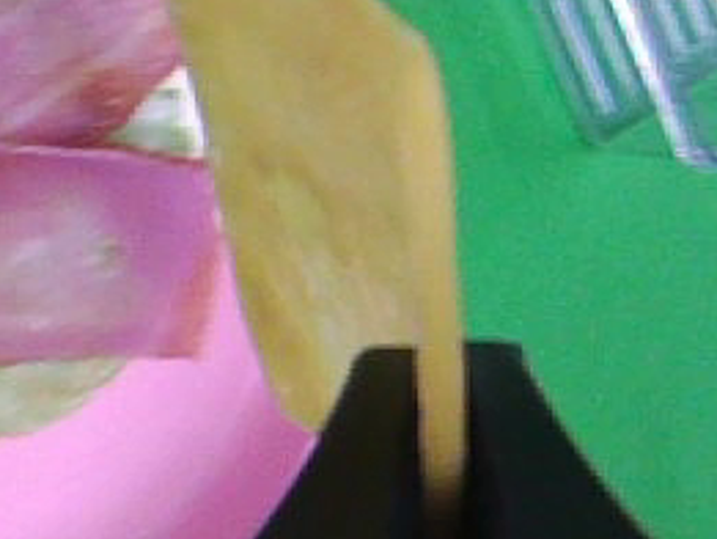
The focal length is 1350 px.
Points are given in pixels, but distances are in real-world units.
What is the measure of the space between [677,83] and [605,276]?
73 mm

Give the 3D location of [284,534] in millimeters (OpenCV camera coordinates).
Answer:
(-5, 16, 89)

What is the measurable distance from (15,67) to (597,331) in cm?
19.0

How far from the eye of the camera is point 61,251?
0.901ft

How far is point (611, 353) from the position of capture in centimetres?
39.1

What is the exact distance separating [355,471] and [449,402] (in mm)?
12

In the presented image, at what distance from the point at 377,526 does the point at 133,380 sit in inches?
8.92

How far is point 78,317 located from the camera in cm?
27.7

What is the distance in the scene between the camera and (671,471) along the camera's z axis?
15.89 inches

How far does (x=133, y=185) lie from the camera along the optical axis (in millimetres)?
280

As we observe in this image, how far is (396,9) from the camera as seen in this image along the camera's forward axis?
35.1 centimetres

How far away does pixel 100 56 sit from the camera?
0.911 ft

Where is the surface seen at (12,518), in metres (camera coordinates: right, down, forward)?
(-0.072, 0.051, 0.299)

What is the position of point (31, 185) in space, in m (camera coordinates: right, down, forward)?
(-0.064, -0.017, 0.271)

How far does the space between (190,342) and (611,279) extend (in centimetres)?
14.8

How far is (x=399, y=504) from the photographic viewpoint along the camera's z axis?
9.2 centimetres

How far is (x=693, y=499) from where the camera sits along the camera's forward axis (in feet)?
1.339
